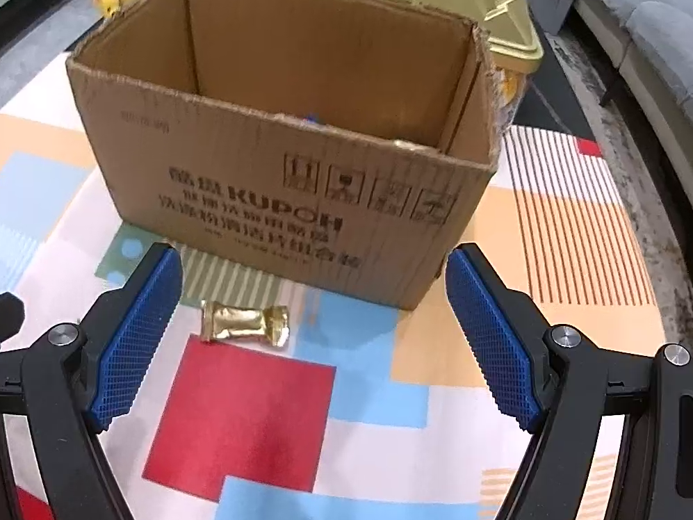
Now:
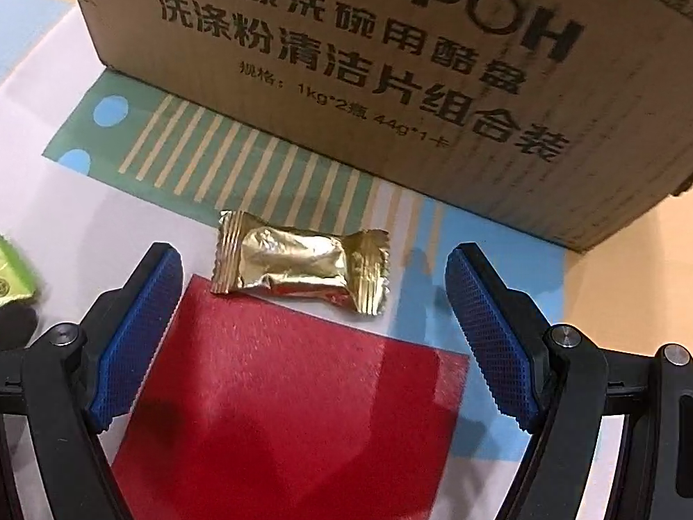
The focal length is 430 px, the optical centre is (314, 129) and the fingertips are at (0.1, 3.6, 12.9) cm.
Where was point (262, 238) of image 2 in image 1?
[223, 312]
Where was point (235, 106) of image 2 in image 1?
[203, 245]
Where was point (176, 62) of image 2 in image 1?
[169, 223]
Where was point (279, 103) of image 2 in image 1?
[226, 245]
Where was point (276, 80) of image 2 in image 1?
[222, 236]
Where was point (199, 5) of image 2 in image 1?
[181, 203]
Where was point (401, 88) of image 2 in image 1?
[279, 241]
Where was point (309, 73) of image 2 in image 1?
[237, 233]
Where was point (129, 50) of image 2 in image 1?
[140, 214]
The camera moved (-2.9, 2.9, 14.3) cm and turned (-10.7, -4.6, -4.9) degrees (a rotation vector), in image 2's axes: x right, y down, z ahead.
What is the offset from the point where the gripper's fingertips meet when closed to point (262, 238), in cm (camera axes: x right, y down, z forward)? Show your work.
In image 1: (223, 312)
Lens distortion: too large to triangulate
Estimated depth ≈ 13.4 cm
Right of the camera = (x − centre x) × depth ÷ focal length = (262 − 314) × 13.4 ÷ 430 = -1.6 cm
Down from the camera = (y − centre y) × depth ÷ focal length = (238 − 129) × 13.4 ÷ 430 = 3.4 cm
Offset = (right, down, depth) − fingertips = (-1.6, 3.4, 13.4) − (0.1, 3.6, 12.9) = (-1.7, -0.2, 0.5) cm
Between the fingers? maybe
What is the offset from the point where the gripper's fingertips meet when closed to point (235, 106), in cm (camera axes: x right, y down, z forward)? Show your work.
In image 1: (203, 245)
Lens distortion: too large to triangulate
Estimated depth ≈ 16.3 cm
Right of the camera = (x − centre x) × depth ÷ focal length = (235 − 314) × 16.3 ÷ 430 = -3.0 cm
Down from the camera = (y − centre y) × depth ÷ focal length = (106 − 129) × 16.3 ÷ 430 = -0.9 cm
Offset = (right, down, depth) − fingertips = (-3.0, -0.9, 16.3) − (0.1, 3.6, 12.9) = (-3.1, -4.5, 3.4) cm
Between the fingers? no
